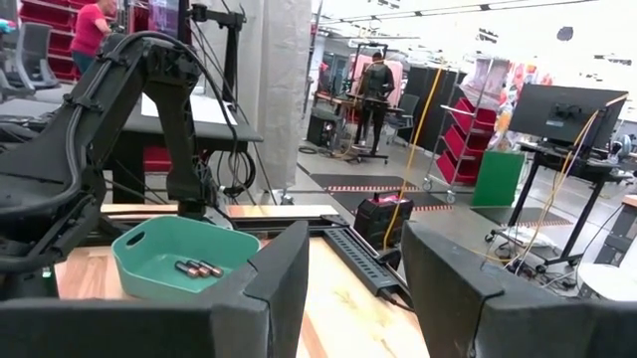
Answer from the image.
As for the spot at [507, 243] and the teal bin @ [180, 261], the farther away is the spot at [507, 243].
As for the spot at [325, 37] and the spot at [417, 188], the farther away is the spot at [325, 37].
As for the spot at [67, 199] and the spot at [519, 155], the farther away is the spot at [519, 155].
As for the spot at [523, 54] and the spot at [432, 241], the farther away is the spot at [523, 54].
